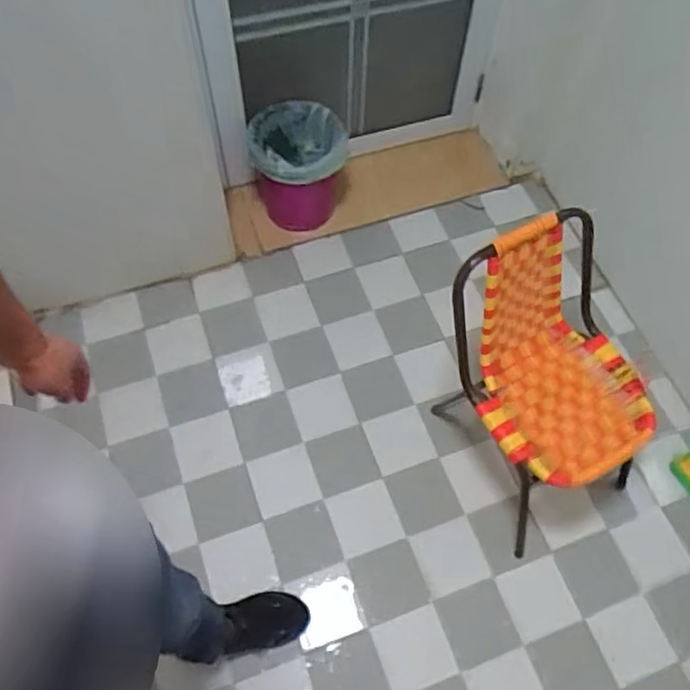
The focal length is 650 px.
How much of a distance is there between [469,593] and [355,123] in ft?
5.196

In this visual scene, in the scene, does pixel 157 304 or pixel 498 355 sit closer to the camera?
pixel 498 355

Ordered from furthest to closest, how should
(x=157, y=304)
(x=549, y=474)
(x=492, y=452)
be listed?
(x=157, y=304), (x=492, y=452), (x=549, y=474)

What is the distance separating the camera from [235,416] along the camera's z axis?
168.0cm

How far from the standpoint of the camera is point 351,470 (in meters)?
1.616

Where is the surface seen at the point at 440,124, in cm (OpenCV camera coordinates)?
(31.1, -71.6, 210.5)

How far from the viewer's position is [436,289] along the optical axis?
1.841 m

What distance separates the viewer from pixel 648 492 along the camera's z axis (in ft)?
5.367

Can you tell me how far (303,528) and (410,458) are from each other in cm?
31.7

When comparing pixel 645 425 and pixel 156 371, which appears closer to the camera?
pixel 645 425

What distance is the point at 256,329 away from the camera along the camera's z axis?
5.873 feet

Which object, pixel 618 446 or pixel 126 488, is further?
pixel 126 488

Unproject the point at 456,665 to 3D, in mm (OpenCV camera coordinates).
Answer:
(246, 707, 1426)

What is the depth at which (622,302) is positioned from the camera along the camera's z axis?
191.9cm

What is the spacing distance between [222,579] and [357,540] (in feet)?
1.052

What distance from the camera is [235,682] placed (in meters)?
1.405

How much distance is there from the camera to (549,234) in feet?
4.000

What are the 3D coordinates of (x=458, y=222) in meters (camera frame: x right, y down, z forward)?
(0.353, -0.382, 2.014)

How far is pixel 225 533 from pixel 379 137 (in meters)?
1.273

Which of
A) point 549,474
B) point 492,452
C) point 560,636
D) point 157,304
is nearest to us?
point 549,474

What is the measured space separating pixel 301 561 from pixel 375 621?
21.5 cm

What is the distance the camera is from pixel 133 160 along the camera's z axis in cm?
195.5

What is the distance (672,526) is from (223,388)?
118.6cm
